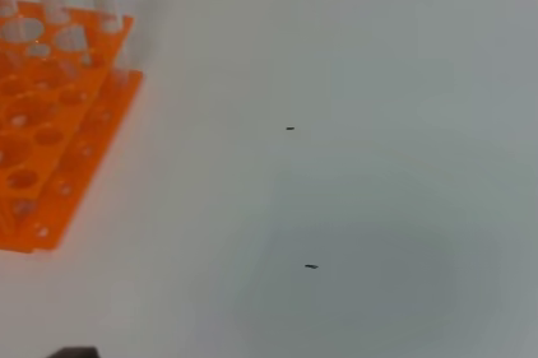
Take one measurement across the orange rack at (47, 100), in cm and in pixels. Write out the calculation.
True size ~ 14.5 cm
Opposite edges: (53, 26), (53, 247)
Size in the image = 247 - 26 = 221 px
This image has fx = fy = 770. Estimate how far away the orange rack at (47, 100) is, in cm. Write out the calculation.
Distance from the camera = focal length * true size / size in the image = 770 * 14.5 / 221 = 50.5 cm
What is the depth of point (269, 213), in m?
0.499
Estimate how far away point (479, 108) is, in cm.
58.9
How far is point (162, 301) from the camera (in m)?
0.447
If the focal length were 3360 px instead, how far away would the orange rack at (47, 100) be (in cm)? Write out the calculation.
Distance from the camera = focal length * true size / size in the image = 3360 * 14.5 / 221 = 220.5 cm
